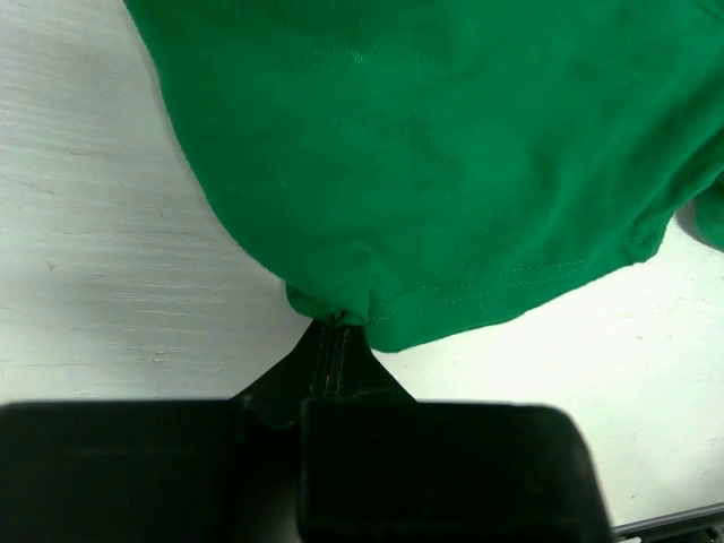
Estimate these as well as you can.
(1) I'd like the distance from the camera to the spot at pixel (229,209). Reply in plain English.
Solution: The spot at pixel (229,209) sits 118 millimetres from the camera.
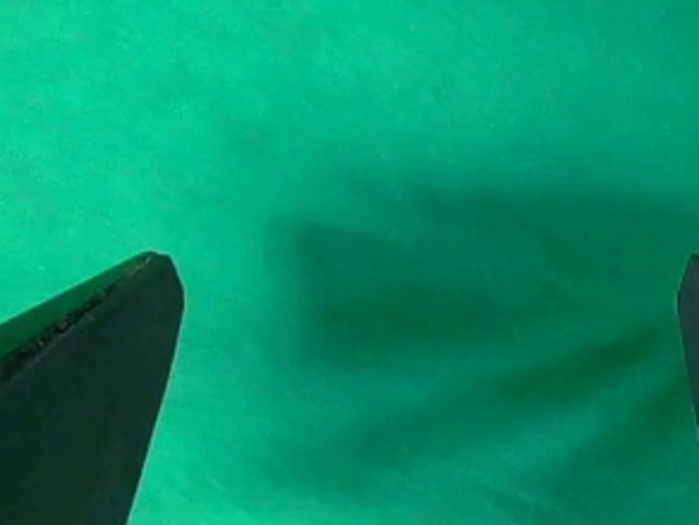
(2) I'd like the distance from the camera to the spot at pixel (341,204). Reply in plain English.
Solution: The spot at pixel (341,204) sits 176 millimetres from the camera.
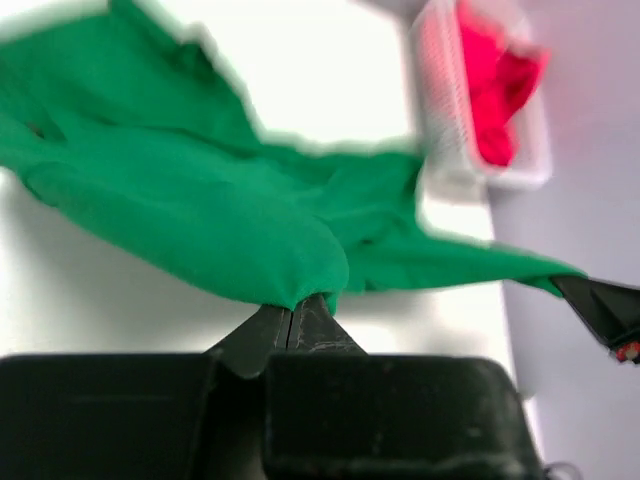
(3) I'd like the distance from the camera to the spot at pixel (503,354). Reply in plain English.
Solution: The spot at pixel (503,354) sits 744 millimetres from the camera.
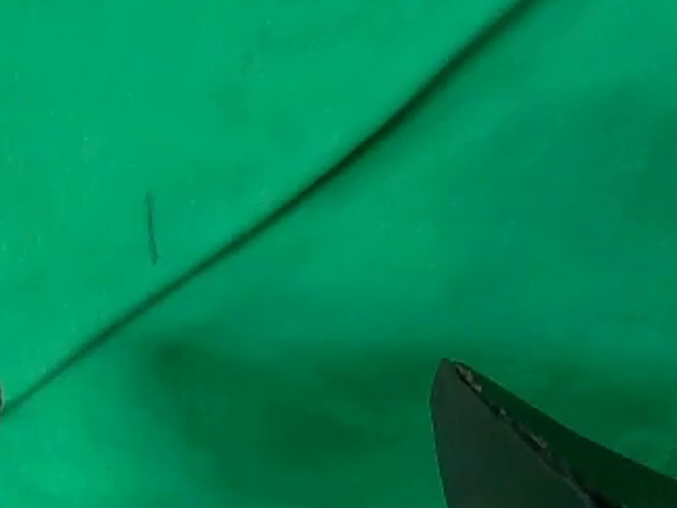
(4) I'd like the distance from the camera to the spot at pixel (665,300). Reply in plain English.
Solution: The spot at pixel (665,300) sits 154 millimetres from the camera.
